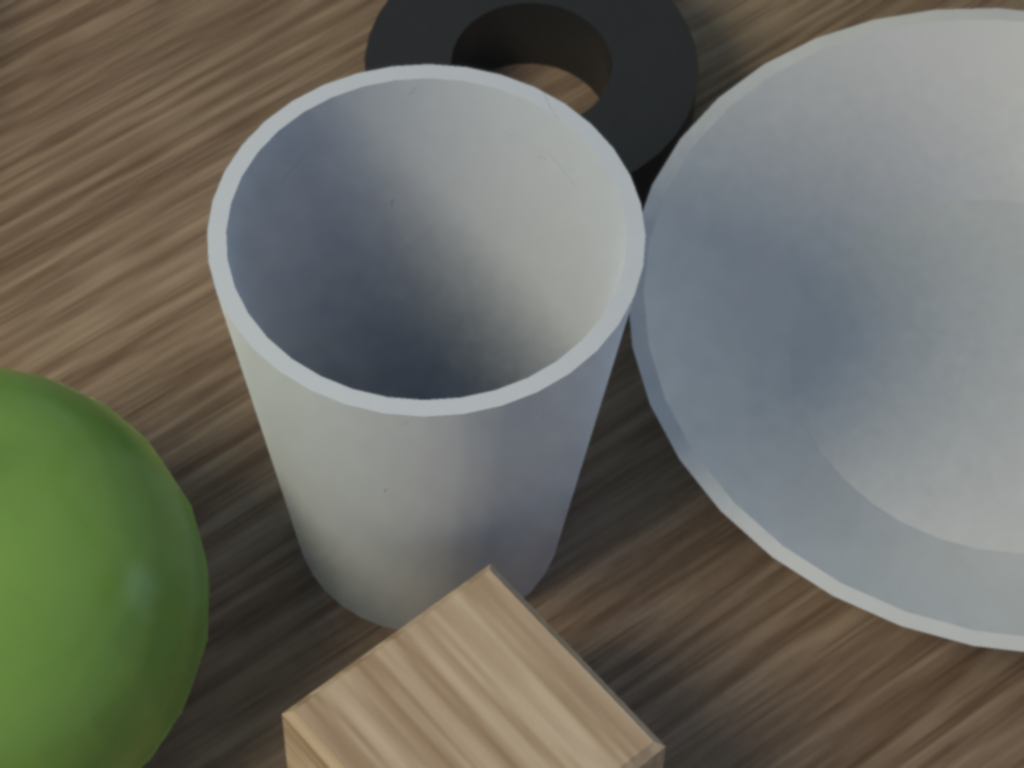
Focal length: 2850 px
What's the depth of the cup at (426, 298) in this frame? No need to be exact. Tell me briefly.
52 centimeters, roughly.
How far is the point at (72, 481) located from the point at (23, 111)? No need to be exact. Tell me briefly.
It's about 15 centimeters.
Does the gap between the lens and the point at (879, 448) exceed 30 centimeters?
Yep.
